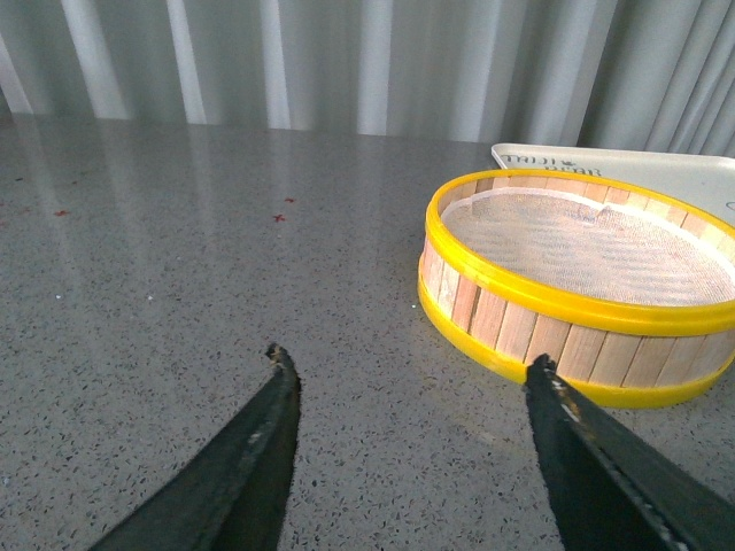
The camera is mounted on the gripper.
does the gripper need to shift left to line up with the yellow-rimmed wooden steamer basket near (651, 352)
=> no
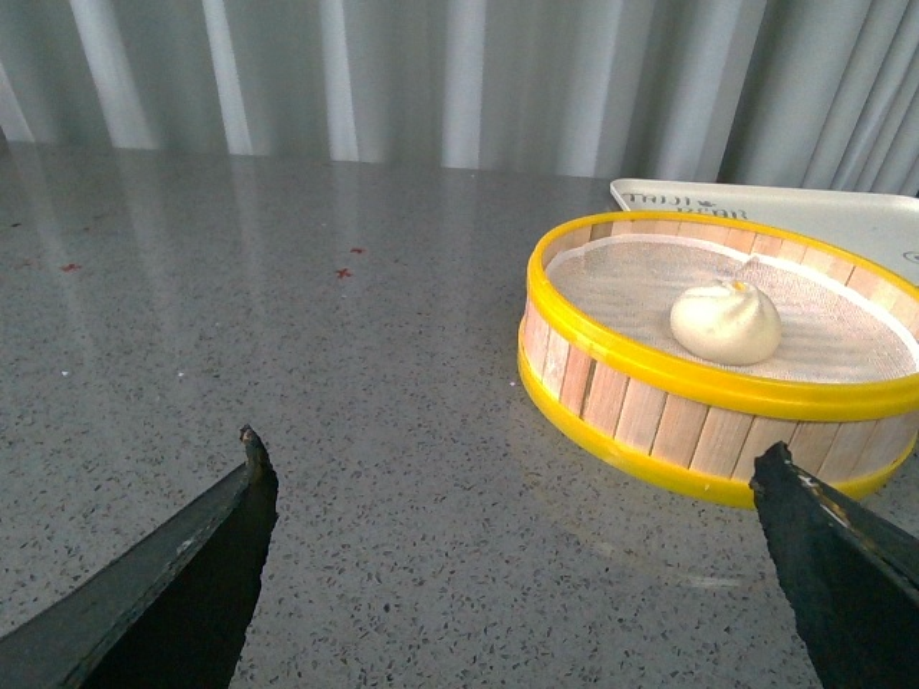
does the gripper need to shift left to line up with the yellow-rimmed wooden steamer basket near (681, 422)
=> no
